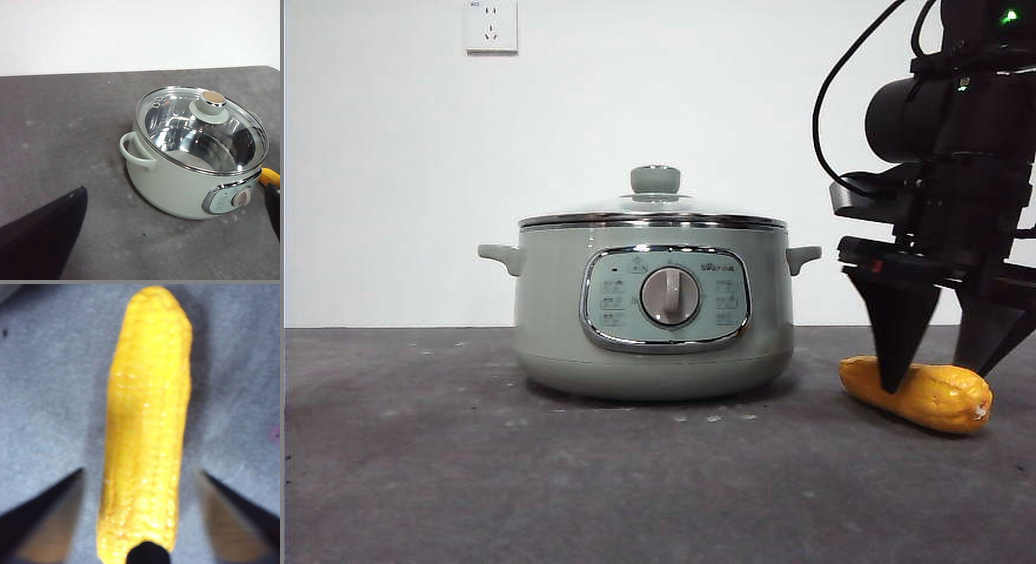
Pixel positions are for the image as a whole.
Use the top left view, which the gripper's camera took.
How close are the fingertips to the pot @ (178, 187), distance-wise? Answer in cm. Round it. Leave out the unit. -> 27
